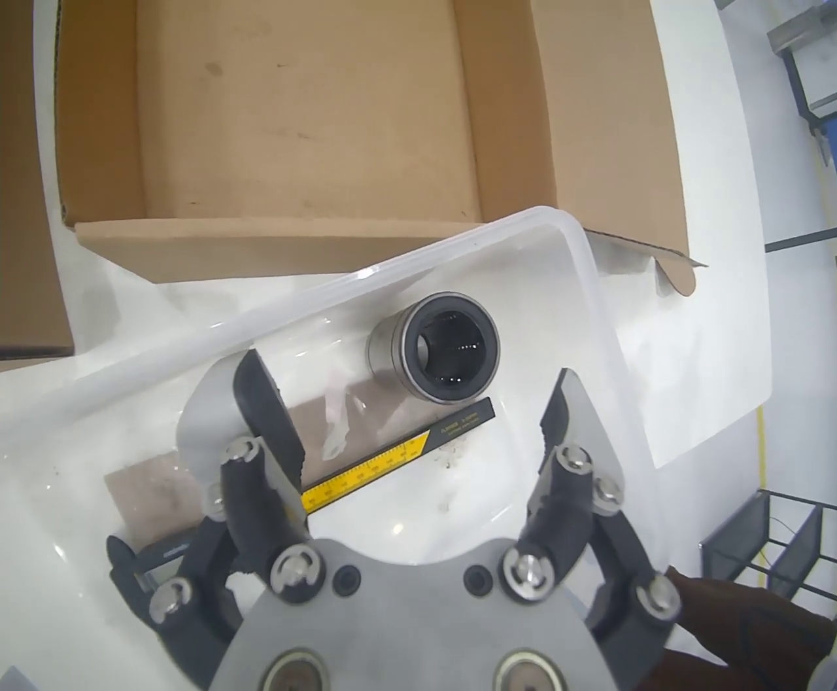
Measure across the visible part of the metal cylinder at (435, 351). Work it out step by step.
Real size ≈ 5.0 cm
Endpoints: (411, 305), (461, 402)
Size in pixels = sqrt((461 - 411)^2 + (402 - 305)^2) = 109 px
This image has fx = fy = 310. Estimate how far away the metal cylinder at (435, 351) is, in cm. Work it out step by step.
Distance from the camera = focal length * real size / size in pixels = 310 * 5.0 / 109 = 14.2 cm
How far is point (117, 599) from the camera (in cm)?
15.2
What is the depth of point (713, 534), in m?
1.569
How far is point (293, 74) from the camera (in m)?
0.176
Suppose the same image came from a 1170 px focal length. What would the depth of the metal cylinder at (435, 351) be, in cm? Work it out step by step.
Distance from the camera = focal length * real size / size in pixels = 1170 * 5.0 / 109 = 53.7 cm
